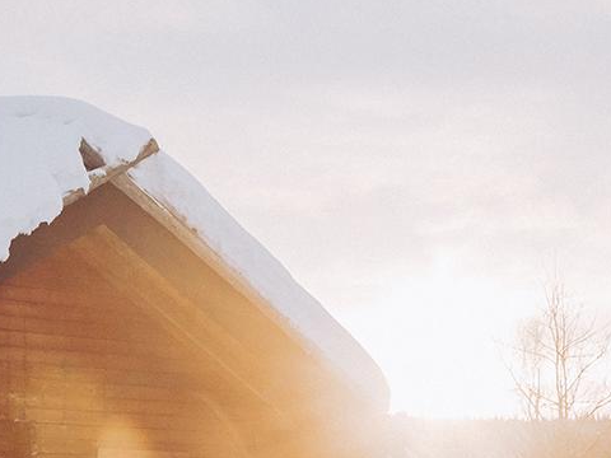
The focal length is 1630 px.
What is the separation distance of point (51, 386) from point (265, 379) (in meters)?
2.39

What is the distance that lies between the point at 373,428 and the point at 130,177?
162 inches

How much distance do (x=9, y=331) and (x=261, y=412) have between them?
310 centimetres

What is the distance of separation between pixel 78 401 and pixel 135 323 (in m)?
1.07

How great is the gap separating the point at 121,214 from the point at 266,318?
5.78ft

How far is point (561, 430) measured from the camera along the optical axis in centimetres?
1807

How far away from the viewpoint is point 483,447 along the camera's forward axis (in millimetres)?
72890

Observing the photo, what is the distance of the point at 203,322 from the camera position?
17.1 meters

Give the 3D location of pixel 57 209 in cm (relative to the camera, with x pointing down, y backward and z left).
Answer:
(-17, -1381, 210)

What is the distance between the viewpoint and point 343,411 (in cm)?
1680

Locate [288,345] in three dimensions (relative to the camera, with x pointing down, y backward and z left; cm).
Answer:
(118, -1642, 17)

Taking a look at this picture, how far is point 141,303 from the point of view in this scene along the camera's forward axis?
55.7 feet

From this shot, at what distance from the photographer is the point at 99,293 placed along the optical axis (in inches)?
661

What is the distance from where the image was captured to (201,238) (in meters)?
15.4

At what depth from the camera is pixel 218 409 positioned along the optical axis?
17.6 metres

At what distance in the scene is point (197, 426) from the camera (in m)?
17.5

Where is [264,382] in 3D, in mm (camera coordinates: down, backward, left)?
(1649, -17456, 445)
